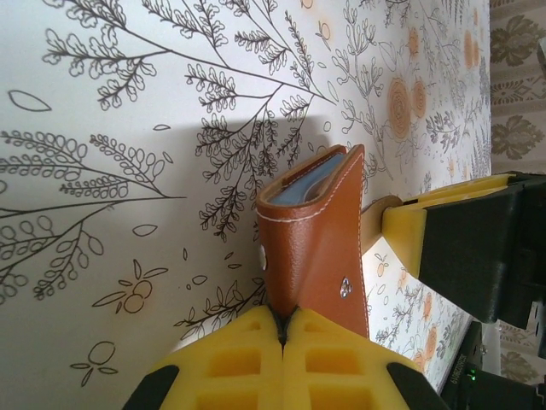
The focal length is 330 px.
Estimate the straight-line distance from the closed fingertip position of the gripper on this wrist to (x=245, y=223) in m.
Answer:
0.04

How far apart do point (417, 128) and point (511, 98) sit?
385mm

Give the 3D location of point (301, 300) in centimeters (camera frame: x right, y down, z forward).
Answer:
(0.7, 2.7, 9.4)

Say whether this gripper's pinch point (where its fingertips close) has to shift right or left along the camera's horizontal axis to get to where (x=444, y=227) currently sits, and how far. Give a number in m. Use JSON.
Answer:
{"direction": "right", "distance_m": 0.074}

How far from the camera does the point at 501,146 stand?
529mm

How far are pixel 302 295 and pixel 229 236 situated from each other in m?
0.03

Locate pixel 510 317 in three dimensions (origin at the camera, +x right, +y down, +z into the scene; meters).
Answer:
(0.102, 0.049, 0.143)

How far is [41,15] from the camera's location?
0.07 m

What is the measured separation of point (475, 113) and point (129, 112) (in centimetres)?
42.3

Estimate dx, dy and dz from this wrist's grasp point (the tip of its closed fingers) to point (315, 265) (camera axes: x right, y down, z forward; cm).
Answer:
(1.0, -1.7, 0.5)

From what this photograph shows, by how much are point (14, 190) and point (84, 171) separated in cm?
1.4

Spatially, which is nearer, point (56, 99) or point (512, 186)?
point (56, 99)

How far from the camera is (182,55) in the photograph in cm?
9.3

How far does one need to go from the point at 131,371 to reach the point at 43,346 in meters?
0.02

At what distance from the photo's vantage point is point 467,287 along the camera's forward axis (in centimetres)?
14.7

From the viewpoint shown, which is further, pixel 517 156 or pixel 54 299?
pixel 517 156

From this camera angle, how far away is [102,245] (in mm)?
78

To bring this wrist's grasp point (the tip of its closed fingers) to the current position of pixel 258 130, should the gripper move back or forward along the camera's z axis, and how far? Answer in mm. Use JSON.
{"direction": "forward", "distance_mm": 23}

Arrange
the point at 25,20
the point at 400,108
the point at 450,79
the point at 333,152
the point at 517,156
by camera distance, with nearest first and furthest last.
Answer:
the point at 25,20 → the point at 333,152 → the point at 400,108 → the point at 450,79 → the point at 517,156

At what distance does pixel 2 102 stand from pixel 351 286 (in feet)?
0.38

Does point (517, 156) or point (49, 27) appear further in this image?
point (517, 156)

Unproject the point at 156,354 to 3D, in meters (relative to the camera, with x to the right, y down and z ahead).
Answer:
(-0.032, 0.040, 0.090)

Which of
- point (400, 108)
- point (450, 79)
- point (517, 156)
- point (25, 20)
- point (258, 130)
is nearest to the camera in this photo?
point (25, 20)

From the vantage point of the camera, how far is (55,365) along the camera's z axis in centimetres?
7.2

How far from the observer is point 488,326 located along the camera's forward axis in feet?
1.58

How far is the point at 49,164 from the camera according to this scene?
0.07 metres

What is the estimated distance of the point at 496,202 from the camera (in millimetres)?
133
